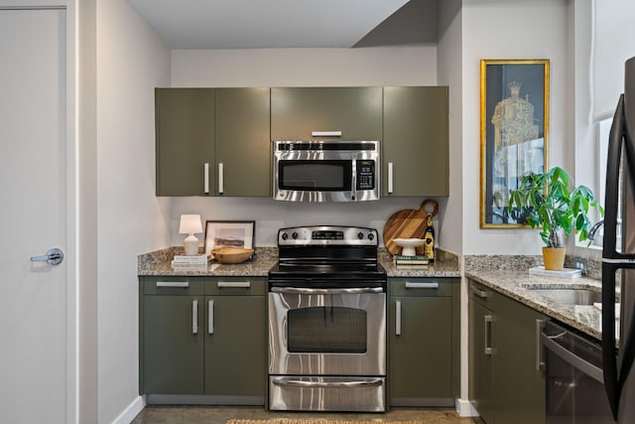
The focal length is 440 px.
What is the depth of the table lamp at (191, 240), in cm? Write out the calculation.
Edge pixels: (190, 214), (190, 255)
Real size ≈ 29.3 cm
Size in pixels = 255 - 214 = 41 px
Depth = focal length * real size / size in pixels = 440 * 29.3 / 41 = 314.4 cm
